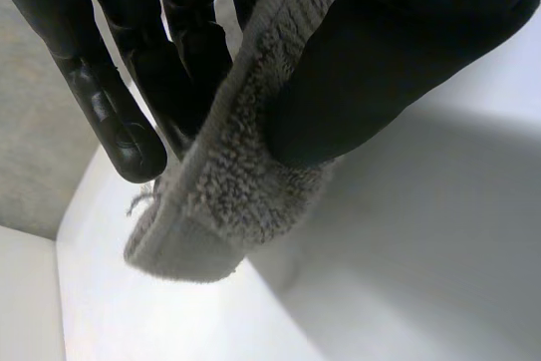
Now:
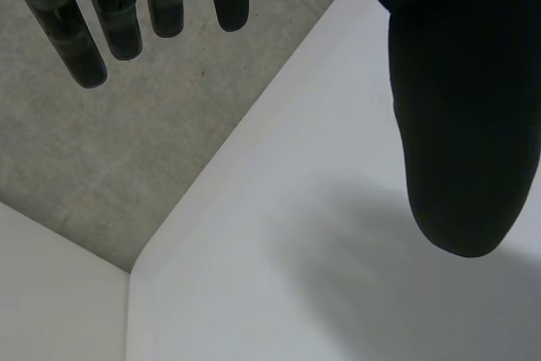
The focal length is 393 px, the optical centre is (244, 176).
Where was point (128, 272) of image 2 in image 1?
[53, 240]
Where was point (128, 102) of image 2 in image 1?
[12, 70]
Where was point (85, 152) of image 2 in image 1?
out of view
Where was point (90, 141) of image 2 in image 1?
out of view
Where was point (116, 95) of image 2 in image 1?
out of view
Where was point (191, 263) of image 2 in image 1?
[105, 214]
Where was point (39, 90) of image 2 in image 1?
out of view
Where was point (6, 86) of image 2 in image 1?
out of view
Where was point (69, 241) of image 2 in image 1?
out of view
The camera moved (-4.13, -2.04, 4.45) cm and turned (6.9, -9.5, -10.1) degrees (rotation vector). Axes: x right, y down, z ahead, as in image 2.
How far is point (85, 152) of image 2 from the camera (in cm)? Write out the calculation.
In image 1: out of view, so can't triangulate
Depth ≈ 63.2 cm
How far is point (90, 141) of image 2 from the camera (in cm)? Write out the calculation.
In image 1: out of view, so can't triangulate
Depth ≈ 62.9 cm
